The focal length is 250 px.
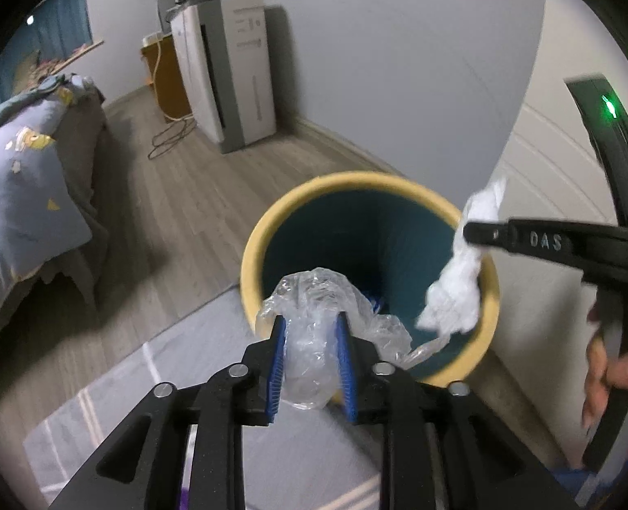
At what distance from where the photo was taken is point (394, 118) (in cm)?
51.6

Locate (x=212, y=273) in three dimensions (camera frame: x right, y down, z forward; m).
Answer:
(-0.226, 0.040, 0.531)

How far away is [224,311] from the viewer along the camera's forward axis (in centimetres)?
23.2

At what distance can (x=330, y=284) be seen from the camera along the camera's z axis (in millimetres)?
144

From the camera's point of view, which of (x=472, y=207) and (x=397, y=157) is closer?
(x=472, y=207)

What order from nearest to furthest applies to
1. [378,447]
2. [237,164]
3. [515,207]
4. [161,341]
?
[378,447], [161,341], [515,207], [237,164]

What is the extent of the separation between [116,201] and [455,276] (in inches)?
40.35

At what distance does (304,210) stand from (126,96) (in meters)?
3.080

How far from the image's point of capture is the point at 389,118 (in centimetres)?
52.6

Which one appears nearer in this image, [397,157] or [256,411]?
[256,411]

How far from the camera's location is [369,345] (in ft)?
0.305

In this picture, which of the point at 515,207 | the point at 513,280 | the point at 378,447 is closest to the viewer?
the point at 378,447

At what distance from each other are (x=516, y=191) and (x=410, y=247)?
180 mm

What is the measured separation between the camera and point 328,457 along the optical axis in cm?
15.4

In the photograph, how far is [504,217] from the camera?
0.281m

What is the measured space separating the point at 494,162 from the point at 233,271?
59.4 cm

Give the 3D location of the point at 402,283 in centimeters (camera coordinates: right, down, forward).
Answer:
(14.7, 4.7, 39.8)

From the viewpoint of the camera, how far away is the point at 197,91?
2.232 ft

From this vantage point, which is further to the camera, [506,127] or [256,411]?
[506,127]

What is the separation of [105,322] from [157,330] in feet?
0.604

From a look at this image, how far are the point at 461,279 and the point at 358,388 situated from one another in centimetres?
14.3

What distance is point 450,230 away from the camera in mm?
270

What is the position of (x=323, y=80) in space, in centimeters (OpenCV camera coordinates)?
(2.8, -51.7, 61.2)
